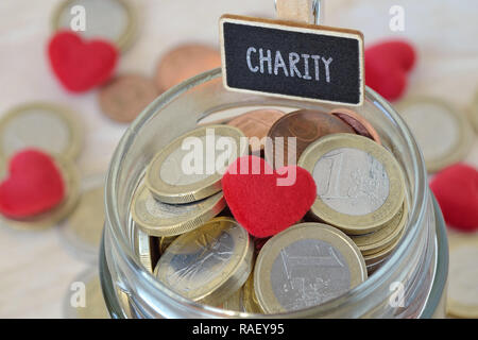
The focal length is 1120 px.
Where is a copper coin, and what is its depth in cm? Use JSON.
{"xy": [302, 132], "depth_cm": 25.5}
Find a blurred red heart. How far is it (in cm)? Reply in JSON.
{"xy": [267, 194], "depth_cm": 24.0}
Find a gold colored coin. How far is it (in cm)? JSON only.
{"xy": [307, 267], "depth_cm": 23.3}
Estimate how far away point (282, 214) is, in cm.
23.9
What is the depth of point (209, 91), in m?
0.26
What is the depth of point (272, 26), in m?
0.24
